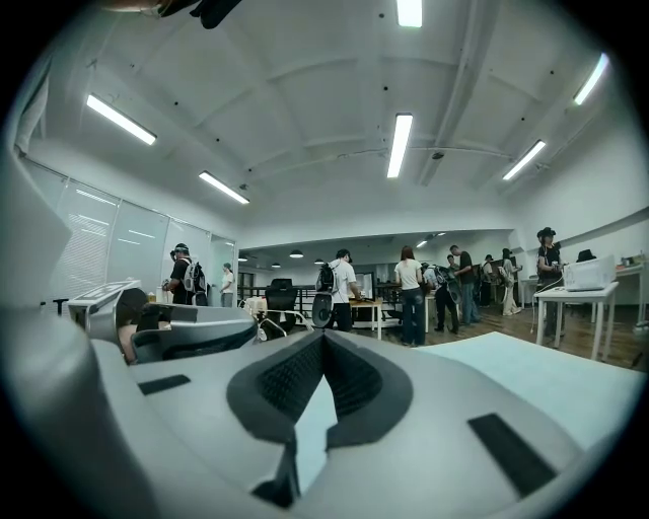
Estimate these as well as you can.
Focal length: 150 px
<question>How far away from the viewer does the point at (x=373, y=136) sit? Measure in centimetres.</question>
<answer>241.2 centimetres</answer>
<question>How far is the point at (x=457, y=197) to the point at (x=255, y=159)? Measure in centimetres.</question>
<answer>491.9 centimetres</answer>
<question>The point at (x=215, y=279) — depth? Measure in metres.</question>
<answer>3.895 metres</answer>
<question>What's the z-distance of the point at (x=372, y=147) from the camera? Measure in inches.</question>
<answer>105.9 inches</answer>
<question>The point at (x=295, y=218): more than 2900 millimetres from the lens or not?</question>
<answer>Yes</answer>
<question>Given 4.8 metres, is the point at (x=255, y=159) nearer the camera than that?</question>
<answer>Yes</answer>
